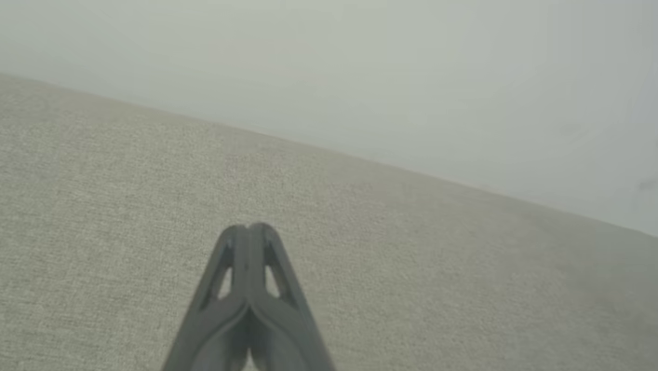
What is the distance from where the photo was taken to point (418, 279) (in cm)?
33.0

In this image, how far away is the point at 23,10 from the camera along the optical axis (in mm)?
520

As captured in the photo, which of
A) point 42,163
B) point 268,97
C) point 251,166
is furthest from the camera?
point 268,97

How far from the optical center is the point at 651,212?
33.86 inches

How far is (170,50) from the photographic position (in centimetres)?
57.7

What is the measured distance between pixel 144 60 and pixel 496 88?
49.0 cm

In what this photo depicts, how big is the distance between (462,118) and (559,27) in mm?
169

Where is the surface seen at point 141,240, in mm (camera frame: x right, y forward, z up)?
(-113, 261, -33)

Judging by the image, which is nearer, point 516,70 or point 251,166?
point 251,166

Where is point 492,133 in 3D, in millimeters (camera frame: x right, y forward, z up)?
(245, 724, 78)

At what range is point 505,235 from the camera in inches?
17.52

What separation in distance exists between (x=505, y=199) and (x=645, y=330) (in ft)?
0.64

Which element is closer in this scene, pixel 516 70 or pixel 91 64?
pixel 91 64

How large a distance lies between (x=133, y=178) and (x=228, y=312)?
269 millimetres

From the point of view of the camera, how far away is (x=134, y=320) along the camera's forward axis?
0.698 feet

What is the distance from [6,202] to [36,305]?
0.279ft

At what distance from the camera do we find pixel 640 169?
2.641ft

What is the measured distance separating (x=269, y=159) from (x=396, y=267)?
15.6cm

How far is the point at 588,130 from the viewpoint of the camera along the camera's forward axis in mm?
749

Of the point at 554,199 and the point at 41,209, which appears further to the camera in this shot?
the point at 554,199

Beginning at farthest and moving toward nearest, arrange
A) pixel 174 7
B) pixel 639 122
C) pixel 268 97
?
pixel 639 122
pixel 268 97
pixel 174 7

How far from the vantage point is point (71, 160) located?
0.30 meters

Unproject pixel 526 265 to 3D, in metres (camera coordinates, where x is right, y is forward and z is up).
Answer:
(0.167, 0.407, -0.068)
